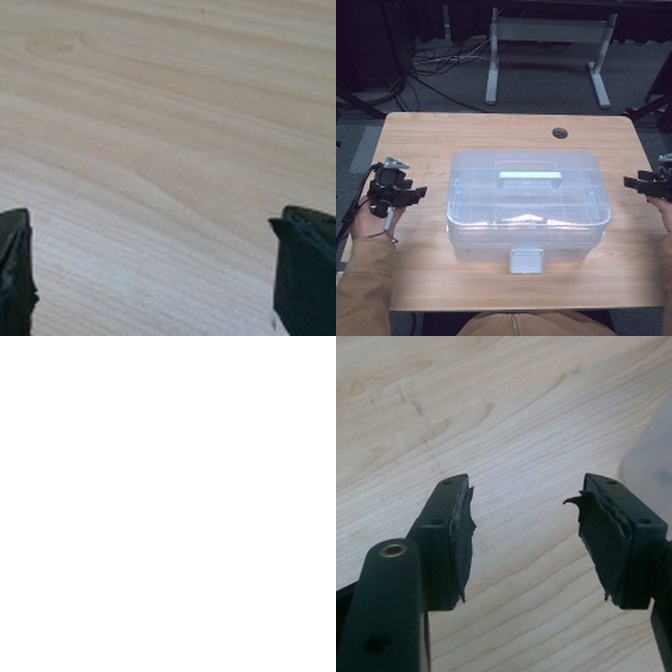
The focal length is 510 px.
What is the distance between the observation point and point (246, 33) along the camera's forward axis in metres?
0.27

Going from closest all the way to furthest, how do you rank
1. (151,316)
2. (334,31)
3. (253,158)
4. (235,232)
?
(151,316)
(235,232)
(253,158)
(334,31)

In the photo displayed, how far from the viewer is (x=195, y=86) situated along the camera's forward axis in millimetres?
248

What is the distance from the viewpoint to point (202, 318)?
6.91 inches

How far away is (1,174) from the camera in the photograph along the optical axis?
0.723ft

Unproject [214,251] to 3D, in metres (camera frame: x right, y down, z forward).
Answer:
(0.017, 0.032, 0.192)

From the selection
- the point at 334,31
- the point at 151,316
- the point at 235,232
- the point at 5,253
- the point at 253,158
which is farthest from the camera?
the point at 334,31

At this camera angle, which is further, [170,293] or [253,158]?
[253,158]

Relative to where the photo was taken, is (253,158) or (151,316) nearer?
(151,316)

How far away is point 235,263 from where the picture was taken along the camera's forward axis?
0.619 feet

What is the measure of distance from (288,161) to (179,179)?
0.05 meters

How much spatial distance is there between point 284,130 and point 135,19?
4.31 inches

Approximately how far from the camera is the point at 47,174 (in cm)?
21.9

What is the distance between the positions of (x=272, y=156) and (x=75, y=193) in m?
0.08

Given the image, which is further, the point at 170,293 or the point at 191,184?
the point at 191,184

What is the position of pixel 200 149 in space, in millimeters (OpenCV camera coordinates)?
(13, -8, 223)

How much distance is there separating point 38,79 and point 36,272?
111 millimetres

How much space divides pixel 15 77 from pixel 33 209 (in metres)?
0.09

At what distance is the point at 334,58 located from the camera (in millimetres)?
254

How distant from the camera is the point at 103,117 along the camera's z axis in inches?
9.39

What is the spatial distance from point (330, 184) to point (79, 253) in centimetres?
10.3

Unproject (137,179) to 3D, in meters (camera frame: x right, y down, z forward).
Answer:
(-0.013, 0.005, 0.215)

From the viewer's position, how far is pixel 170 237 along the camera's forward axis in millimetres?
196
